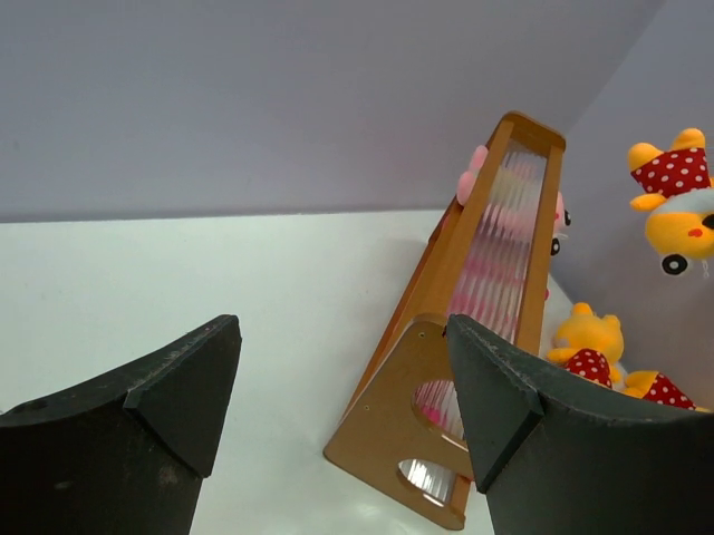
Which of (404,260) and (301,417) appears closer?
(301,417)

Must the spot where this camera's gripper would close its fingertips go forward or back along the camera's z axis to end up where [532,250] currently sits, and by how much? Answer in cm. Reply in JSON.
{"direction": "forward", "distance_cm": 31.4}

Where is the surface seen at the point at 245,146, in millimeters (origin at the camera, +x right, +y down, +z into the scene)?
(-176, -197, 673)

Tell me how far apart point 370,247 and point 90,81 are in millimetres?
494

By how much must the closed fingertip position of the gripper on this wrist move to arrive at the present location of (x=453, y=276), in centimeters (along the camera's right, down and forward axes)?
(8.9, -1.3, 24.0)

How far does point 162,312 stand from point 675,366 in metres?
0.882

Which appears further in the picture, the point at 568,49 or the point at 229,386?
the point at 568,49

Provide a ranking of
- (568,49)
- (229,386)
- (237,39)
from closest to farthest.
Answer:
(229,386) < (237,39) < (568,49)

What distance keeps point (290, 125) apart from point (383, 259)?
0.946 feet

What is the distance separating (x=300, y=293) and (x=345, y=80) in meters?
0.332

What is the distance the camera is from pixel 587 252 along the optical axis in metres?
0.925

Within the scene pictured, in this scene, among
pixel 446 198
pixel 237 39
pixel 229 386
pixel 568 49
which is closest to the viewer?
pixel 229 386

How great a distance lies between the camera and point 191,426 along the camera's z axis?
0.348 ft

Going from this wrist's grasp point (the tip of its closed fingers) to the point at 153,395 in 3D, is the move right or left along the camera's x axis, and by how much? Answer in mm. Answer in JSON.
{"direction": "left", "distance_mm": 36}

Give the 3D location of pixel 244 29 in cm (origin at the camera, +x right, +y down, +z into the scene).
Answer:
(-14.5, -30.6, 54.2)

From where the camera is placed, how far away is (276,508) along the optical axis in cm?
48.5

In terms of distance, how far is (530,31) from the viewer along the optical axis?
0.709m

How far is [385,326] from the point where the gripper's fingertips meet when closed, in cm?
56.6

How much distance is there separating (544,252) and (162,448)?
448 mm

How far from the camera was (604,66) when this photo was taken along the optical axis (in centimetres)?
83.3

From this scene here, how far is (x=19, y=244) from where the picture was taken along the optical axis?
0.592 meters

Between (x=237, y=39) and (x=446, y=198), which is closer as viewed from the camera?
(x=237, y=39)

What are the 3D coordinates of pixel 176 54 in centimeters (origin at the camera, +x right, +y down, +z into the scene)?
(-22.6, -27.1, 53.3)

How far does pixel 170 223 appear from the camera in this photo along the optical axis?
2.313 feet

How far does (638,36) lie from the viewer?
803 millimetres

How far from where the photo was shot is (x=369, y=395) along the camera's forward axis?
416 mm

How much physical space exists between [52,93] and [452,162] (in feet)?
2.180
